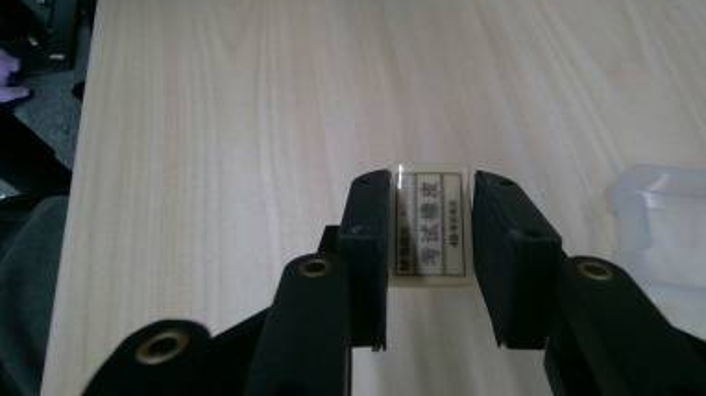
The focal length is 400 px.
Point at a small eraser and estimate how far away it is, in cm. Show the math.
Pixel: (431, 239)
Endpoints: (430, 165), (430, 285)
Size in the image = 285 - 165 = 120 px
True size ≈ 2.9 cm
Distance from the camera = focal length * true size / size in the image = 400 * 2.9 / 120 = 9.7 cm
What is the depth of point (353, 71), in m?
0.186
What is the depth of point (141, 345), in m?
0.056
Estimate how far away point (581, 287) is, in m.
0.063
